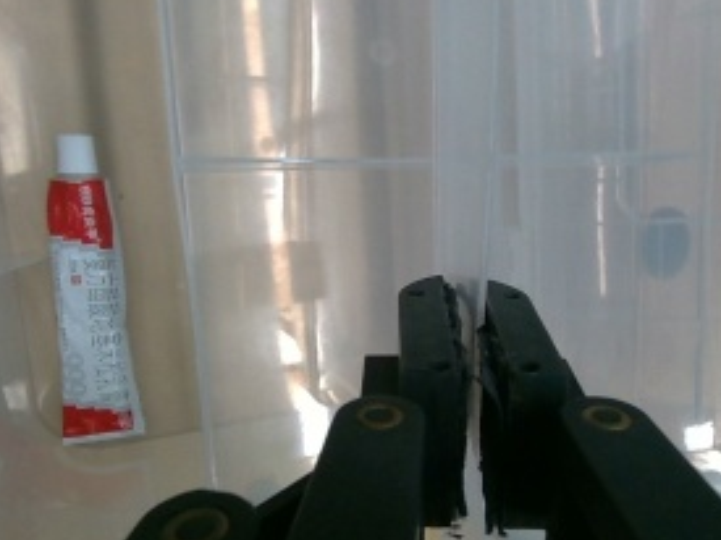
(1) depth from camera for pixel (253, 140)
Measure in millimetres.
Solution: 284 mm.
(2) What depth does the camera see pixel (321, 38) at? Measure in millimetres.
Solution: 283 mm.
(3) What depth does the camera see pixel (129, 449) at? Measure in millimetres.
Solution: 273 mm.
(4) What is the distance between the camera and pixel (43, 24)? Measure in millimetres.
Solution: 251 mm.
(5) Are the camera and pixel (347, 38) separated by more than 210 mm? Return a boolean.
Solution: True
